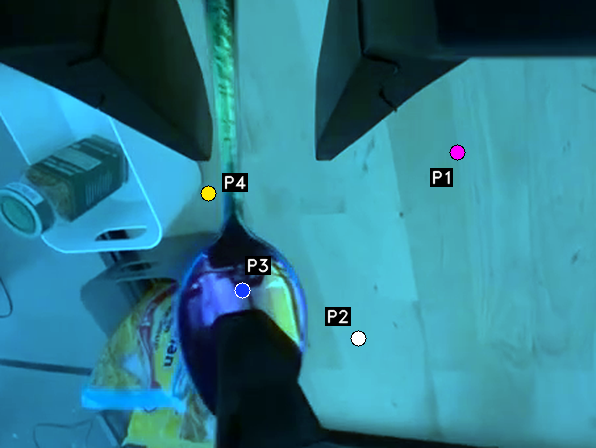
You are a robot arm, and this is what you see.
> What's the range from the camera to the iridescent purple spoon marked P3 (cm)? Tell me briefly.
Approximately 11.3 cm.
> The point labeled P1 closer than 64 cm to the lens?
Yes
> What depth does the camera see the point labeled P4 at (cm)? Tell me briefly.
Roughly 40.4 cm.
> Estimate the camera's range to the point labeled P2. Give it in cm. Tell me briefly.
44.4 cm or so.
